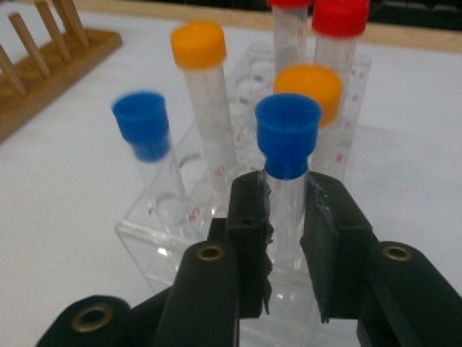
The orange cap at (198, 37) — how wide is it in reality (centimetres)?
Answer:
About 2.0 cm, judging by the image.
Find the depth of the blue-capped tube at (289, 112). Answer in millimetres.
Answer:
Around 70 mm.
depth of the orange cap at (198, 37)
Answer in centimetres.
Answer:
I'd estimate 12.4 cm.
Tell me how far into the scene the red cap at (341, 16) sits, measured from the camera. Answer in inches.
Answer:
Approximately 4.8 in.
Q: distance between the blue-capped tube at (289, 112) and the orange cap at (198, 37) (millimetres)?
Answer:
They're about 73 mm apart.
